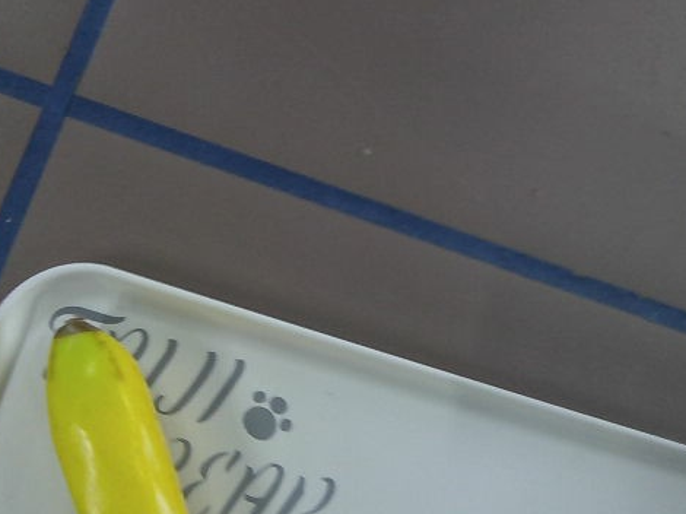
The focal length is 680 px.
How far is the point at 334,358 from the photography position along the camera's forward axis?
280 mm

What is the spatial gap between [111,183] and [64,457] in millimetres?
109

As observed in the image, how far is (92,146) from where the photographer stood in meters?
0.277

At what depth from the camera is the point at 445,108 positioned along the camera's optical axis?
30.5 cm

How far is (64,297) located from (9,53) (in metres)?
0.103

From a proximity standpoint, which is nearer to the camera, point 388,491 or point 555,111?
point 388,491

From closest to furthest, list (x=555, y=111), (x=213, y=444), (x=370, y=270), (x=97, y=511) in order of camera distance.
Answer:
(x=97, y=511) → (x=213, y=444) → (x=370, y=270) → (x=555, y=111)

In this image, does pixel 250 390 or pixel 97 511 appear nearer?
pixel 97 511

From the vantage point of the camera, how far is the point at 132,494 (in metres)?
0.232

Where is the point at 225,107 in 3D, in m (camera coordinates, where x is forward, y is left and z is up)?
(0.288, 0.050, 0.064)

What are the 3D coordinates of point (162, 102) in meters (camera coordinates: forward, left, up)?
(0.284, 0.076, 0.065)

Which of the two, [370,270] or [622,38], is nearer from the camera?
[370,270]

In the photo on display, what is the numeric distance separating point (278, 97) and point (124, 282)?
10.2 centimetres

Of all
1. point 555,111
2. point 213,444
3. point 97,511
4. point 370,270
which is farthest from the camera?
point 555,111

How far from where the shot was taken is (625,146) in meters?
0.318

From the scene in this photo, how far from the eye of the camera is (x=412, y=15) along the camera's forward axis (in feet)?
1.009

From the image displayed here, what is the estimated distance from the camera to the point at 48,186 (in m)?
0.272

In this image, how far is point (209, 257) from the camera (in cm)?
28.0

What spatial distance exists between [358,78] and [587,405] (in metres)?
0.176

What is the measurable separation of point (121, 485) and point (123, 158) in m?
0.129

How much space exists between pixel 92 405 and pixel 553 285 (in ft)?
0.649

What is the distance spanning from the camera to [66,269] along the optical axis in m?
0.260

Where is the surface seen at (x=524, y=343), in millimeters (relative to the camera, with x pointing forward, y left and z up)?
(299, -79, -38)
